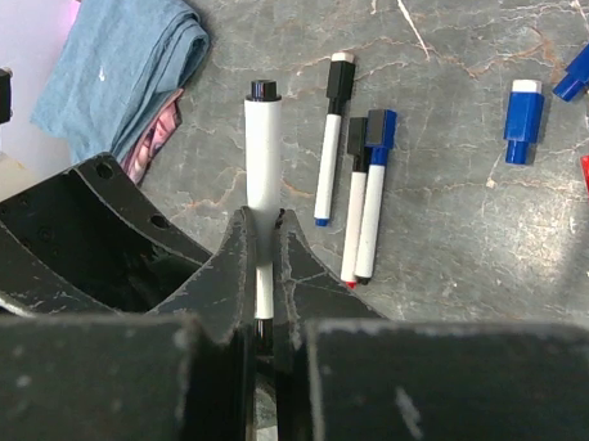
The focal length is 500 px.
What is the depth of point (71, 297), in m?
0.162
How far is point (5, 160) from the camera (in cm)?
20.7
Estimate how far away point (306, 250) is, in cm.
11.1
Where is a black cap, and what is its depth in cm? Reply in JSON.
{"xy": [358, 124], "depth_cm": 30.3}
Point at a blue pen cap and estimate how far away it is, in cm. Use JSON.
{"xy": [526, 100], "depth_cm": 23.5}
